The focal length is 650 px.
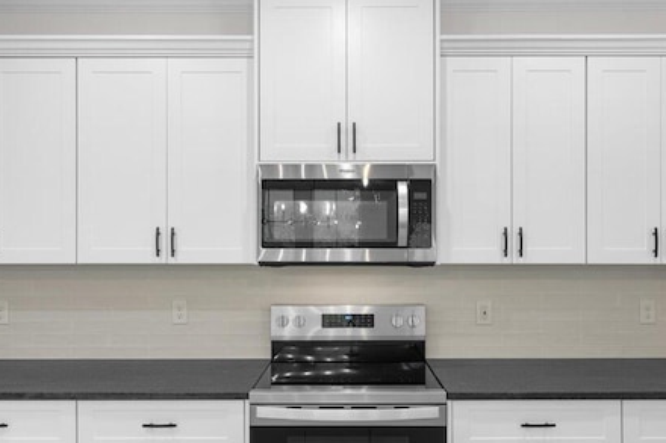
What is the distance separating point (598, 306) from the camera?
9.80 feet

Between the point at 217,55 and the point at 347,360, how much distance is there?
1418mm

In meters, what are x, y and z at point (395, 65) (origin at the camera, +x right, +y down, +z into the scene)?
(0.25, -0.62, 2.62)

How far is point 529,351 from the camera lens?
2.99 m

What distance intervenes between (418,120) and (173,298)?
139 cm

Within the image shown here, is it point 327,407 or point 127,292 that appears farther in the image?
point 127,292

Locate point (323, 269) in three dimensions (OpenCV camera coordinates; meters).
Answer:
(-0.04, 0.22, 3.00)

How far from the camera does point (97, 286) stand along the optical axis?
3035 mm

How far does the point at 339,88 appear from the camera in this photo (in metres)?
2.63

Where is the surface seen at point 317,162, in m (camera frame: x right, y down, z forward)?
(-0.06, -0.23, 2.61)

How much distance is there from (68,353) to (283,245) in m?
1.23

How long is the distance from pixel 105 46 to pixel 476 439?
7.01ft

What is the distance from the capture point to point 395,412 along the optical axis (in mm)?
2300

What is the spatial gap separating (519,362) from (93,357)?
1.97 meters

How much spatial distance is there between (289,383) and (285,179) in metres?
0.80

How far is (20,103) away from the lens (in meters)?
2.74

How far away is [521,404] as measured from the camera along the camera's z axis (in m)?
2.33

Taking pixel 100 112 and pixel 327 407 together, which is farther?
pixel 100 112

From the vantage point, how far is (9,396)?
7.75ft

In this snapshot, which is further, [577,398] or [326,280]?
[326,280]

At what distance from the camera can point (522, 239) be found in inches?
105
